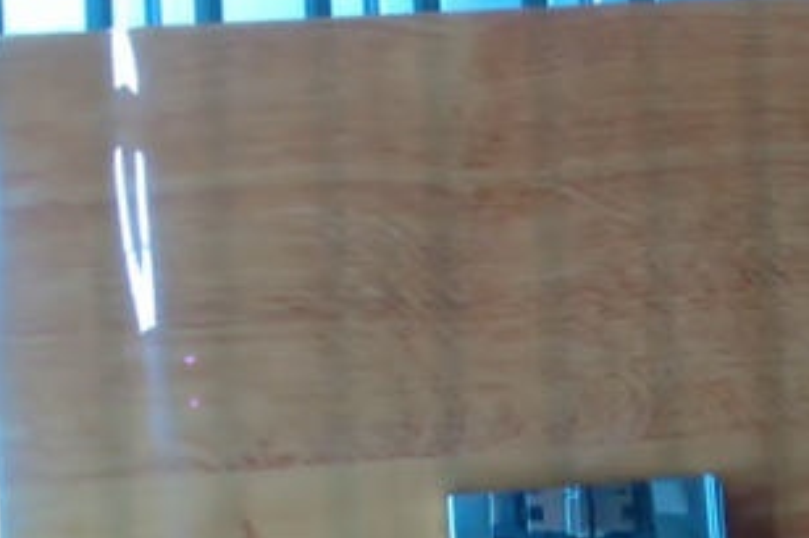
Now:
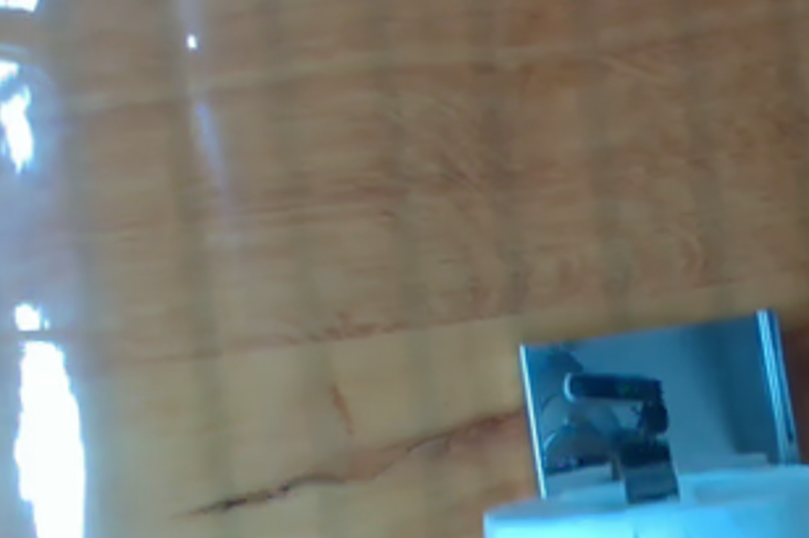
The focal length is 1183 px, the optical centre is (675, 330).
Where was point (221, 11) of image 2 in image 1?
[163, 110]
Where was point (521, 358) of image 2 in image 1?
[448, 507]
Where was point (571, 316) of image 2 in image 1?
[507, 461]
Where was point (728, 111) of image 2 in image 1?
[691, 255]
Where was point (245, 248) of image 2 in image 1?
[166, 363]
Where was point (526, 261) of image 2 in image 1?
[464, 398]
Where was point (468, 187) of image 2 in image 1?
[409, 316]
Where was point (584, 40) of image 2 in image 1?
[544, 169]
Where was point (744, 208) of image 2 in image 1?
[700, 359]
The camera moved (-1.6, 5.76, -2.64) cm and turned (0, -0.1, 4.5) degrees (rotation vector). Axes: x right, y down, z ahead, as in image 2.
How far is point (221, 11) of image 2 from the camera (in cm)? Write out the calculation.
Same point in image 1: (163, 110)
Lens distortion: small
Corrected for the turn = (163, 110) rotated by (0, 0.1, -4.5) degrees = (150, 151)
Disparity in y = 151 − 11 = 140 px
Pixels from centre = 151 − 330 = -179 px
Depth = (focal length × move down − pixels from centre × move ahead) ÷ disparity = (1183 × 5.76 − (-179) × (-2.64)) ÷ 140 = (6814.08 − 472.56) ÷ 140 = 6341.52 ÷ 140 = 45.3 cm
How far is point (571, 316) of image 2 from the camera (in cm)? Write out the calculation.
Same point in image 1: (507, 461)
Lens distortion: small
Corrected for the turn = (507, 461) rotated by (0, 0.1, -4.5) degrees = (520, 474)
Disparity in y = 474 − 316 = 158 px
Pixels from centre = 474 − 330 = 144 px
Depth = (focal length × move down − pixels from centre × move ahead) ÷ disparity = (1183 × 5.76 − 144 × (-2.64)) ÷ 158 = (6814.08 − (-380.16)) ÷ 158 = 7194.24 ÷ 158 = 45.5 cm
